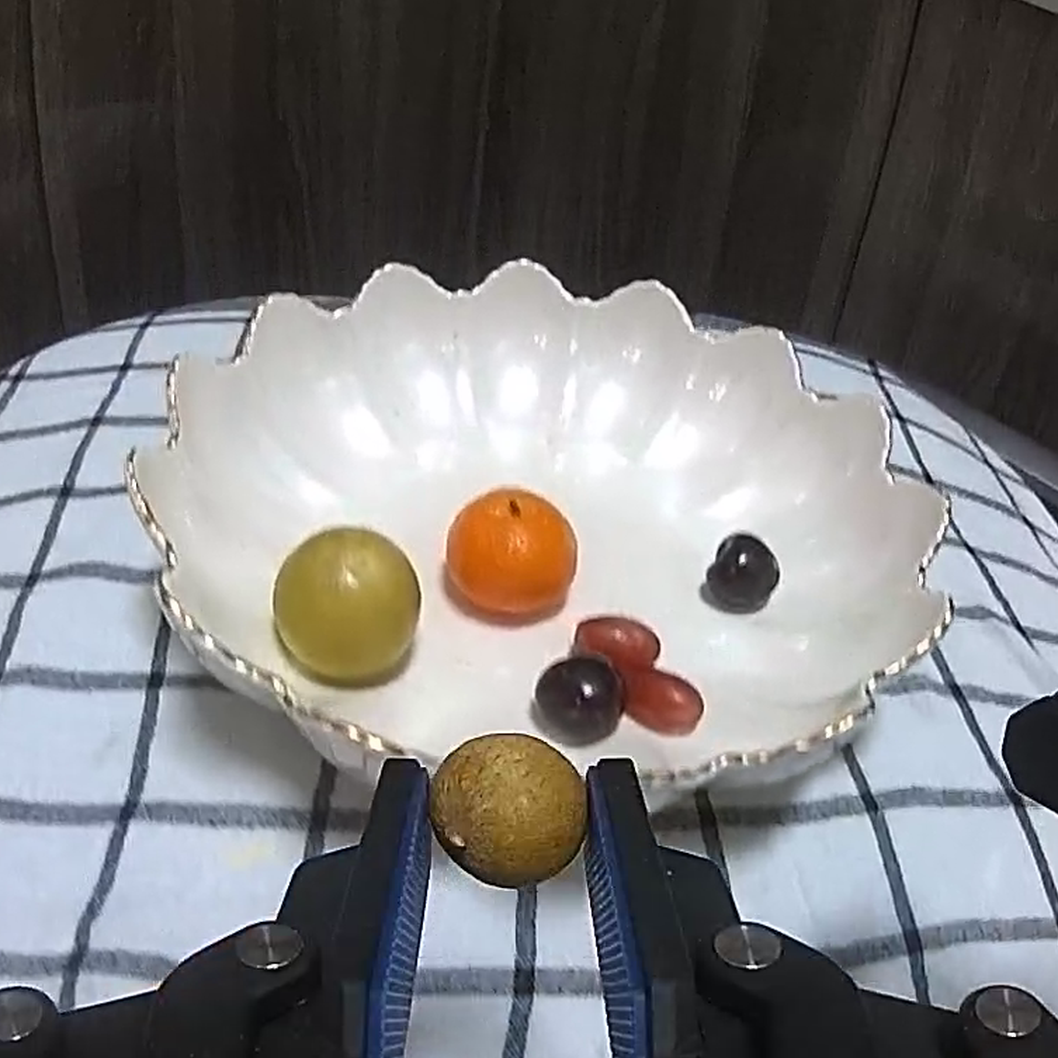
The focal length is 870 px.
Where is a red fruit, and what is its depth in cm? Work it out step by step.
Position in the image: (628, 647)
Opposite edges: (579, 624), (656, 658)
Size in pixels = √((656 - 579)² + (658 - 624)²) = 84 px
Actual size ≈ 2.8 cm
Depth = focal length · actual size / size in pixels = 870 · 2.8 / 84 = 29.0 cm
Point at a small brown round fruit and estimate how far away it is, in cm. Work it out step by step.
Position in the image: (503, 798)
Opposite edges: (507, 734), (507, 887)
Size in pixels = 887 - 734 = 153 px
Actual size ≈ 2.1 cm
Depth = focal length · actual size / size in pixels = 870 · 2.1 / 153 = 11.9 cm
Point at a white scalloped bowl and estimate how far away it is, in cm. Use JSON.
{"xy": [378, 412], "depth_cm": 37.0}
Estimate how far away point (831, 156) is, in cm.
55.9
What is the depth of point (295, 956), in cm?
7.5
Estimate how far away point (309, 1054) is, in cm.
6.6
